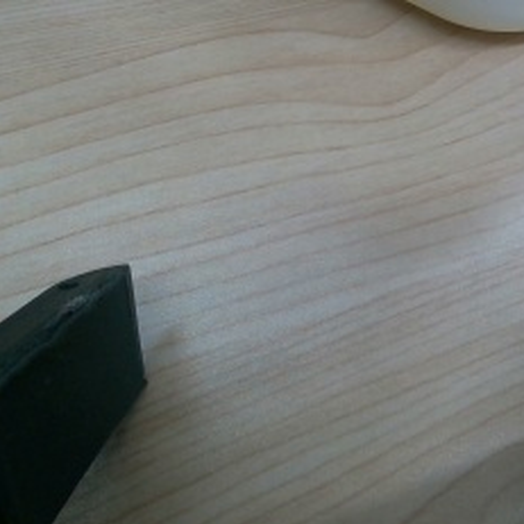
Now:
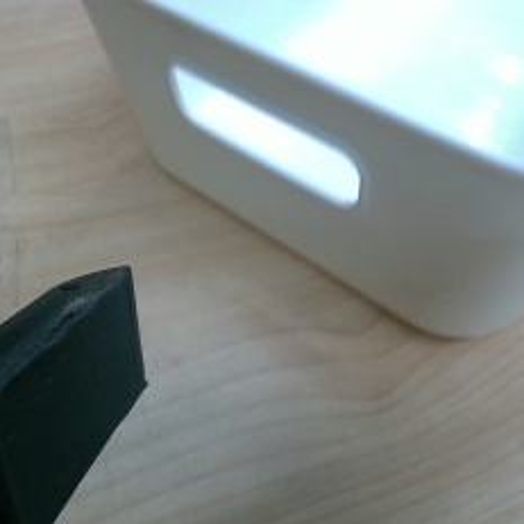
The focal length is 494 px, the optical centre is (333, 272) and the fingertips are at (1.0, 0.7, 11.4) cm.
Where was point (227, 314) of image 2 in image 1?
[188, 13]
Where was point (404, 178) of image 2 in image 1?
out of view
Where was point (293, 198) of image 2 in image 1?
out of view
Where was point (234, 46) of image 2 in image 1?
out of view
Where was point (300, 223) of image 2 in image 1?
out of view
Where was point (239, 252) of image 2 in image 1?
out of view
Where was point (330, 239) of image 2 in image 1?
out of view
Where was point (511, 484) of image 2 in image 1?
out of view
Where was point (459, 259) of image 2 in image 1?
out of view
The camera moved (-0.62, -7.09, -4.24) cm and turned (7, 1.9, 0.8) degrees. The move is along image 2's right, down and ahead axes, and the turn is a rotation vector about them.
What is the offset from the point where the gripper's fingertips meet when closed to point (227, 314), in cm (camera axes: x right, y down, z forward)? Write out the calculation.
Match in image 1: (188, 13)
Lens distortion: small
Corrected for the turn = (188, 13) rotated by (-7, -1.9, -0.8) degrees = (175, 86)
Disparity in y = 86 - 314 = -228 px
Pixels from centre = 86 - 272 = -186 px
Depth = (focal length · move down - pixels from centre · move ahead) / disparity = (494 · (-7.09) - (-186) · (-4.24)) / (-228) = (-3502.46 - 788.64) / (-228) = -4291.1 / (-228) = 18.8 cm
Right of the camera = (x - centre x) · depth / focal length = (227 - 333) · 18.8 / 494 = -4.0 cm
Down from the camera = (y - centre y) · depth / focal length = (314 - 272) · 18.8 / 494 = 1.6 cm
From the fingertips = (right, down, depth) - fingertips = (-4.0, 1.6, 18.8) - (1.0, 0.7, 11.4) = (-5.0, 0.9, 7.4) cm
Between the fingers? no
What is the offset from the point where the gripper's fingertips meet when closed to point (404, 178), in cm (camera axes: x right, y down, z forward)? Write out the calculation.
Match in image 1: out of view, so can't triangulate
Depth ≈ 12.0 cm
Right of the camera = (x - centre x) · depth / focal length = (404 - 333) · 12.0 / 494 = 1.7 cm
Down from the camera = (y - centre y) · depth / focal length = (178 - 272) · 12.0 / 494 = -2.3 cm
From the fingertips = (right, down, depth) - fingertips = (1.7, -2.3, 12.0) - (1.0, 0.7, 11.4) = (0.7, -3.0, 0.6) cm
Between the fingers? no
